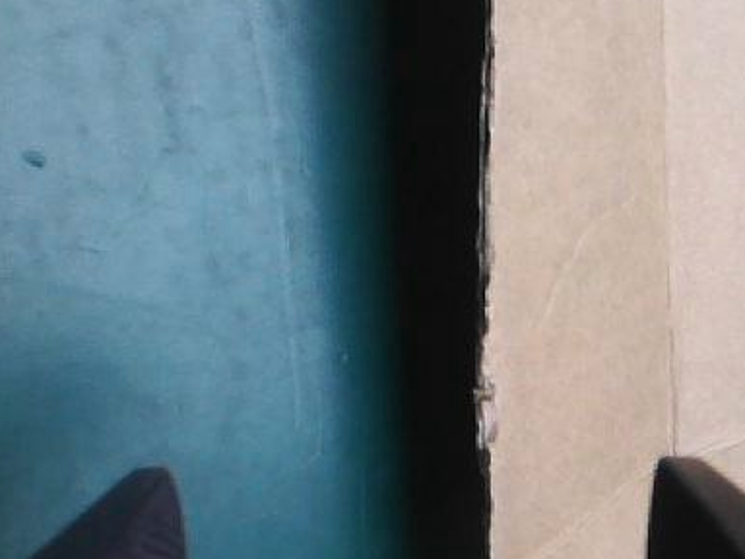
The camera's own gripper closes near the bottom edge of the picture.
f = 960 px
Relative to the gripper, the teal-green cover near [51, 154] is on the left.
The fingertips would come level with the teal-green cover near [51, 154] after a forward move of 54 mm.
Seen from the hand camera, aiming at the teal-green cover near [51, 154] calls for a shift up.
